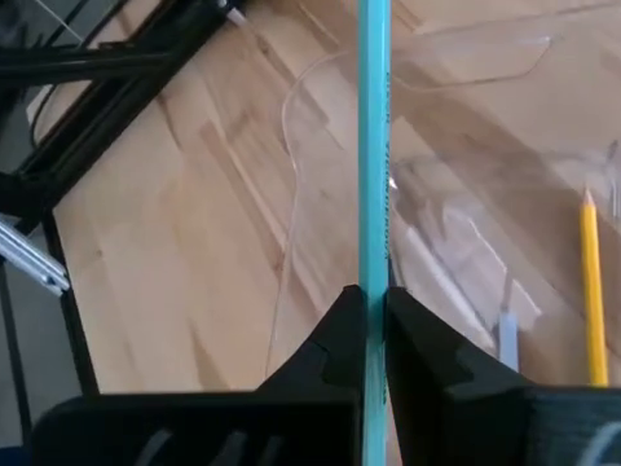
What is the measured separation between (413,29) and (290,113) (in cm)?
11.4

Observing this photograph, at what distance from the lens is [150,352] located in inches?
14.40

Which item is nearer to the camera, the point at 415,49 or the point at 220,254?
the point at 415,49

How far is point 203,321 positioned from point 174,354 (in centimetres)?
4.0

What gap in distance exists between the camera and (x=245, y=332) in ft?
1.050

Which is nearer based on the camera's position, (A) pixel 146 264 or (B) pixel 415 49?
(B) pixel 415 49

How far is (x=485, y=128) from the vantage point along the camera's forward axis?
0.856ft

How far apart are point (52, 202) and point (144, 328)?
0.218m

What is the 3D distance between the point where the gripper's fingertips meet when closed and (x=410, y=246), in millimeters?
168

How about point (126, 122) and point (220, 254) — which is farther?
point (126, 122)

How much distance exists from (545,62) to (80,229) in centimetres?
45.3

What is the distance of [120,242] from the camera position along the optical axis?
0.421m

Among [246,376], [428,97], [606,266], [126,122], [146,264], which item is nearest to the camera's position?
[606,266]

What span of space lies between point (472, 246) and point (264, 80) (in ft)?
0.761

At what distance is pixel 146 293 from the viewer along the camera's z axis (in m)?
0.385

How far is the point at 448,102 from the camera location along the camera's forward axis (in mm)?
278

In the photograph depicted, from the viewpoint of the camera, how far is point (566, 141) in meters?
0.235

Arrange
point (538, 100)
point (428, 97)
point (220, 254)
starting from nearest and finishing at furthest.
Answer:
point (538, 100), point (428, 97), point (220, 254)

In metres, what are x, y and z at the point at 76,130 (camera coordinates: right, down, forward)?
(-0.256, -0.113, 0.477)

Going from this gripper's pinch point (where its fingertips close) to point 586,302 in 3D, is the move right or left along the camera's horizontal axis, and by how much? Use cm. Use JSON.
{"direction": "right", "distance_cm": 12.8}

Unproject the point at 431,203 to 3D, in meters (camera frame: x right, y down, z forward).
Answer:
(0.079, -0.019, 0.268)

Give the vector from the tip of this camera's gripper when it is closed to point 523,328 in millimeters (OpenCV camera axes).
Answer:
(101, 34, 117)

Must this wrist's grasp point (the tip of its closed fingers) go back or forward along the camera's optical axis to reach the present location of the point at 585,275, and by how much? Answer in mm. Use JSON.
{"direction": "forward", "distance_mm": 105}

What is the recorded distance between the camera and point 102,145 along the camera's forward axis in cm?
46.2

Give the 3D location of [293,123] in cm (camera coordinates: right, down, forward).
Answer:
(-1.4, -8.9, 34.3)

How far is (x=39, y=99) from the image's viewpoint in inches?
21.62

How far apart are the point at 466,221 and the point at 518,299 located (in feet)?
0.181
